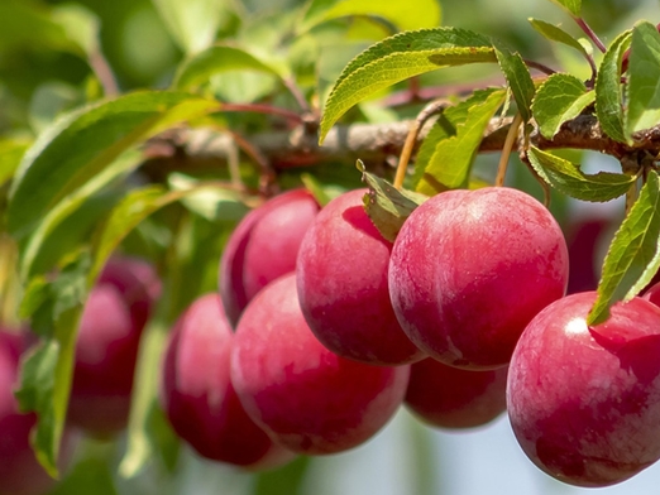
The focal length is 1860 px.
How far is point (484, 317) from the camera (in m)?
0.342
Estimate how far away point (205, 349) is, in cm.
43.5
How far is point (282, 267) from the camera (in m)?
0.407
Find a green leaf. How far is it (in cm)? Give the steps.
Position in the image: (90, 149)
Opposite edges: (9, 202), (191, 94)
Span in pixels = √((191 − 9)² + (202 − 94)²) = 212 px
True span ≈ 4.8 cm
Depth = focal length × true span ÷ span in pixels = 1860 × 4.8 ÷ 212 = 42.1 cm
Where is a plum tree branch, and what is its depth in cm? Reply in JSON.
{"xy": [495, 138], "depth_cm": 38.1}
